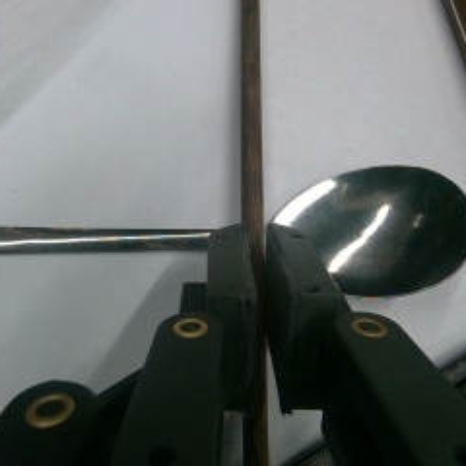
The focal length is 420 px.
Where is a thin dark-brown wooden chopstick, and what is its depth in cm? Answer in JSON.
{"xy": [251, 107], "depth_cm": 13.5}
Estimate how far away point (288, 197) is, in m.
0.125
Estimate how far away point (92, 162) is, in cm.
12.5
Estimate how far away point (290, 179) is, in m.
0.128
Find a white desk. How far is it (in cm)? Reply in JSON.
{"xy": [45, 127], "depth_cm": 12.9}
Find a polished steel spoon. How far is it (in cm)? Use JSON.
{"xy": [387, 228], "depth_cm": 11.3}
